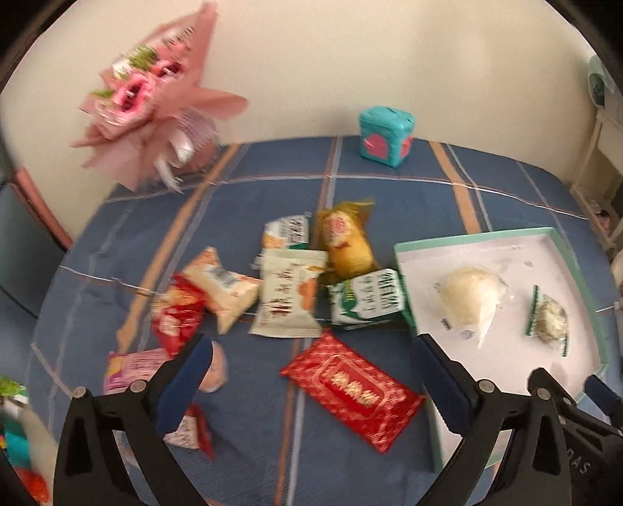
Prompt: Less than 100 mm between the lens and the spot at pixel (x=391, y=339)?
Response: no

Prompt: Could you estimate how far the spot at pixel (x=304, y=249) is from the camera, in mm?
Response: 244 mm

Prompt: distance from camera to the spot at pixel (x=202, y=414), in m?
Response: 0.175 m

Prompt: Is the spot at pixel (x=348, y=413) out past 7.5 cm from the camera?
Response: yes

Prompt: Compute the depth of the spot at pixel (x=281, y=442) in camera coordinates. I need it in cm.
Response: 16.0 cm

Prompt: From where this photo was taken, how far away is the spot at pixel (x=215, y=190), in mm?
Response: 358 mm

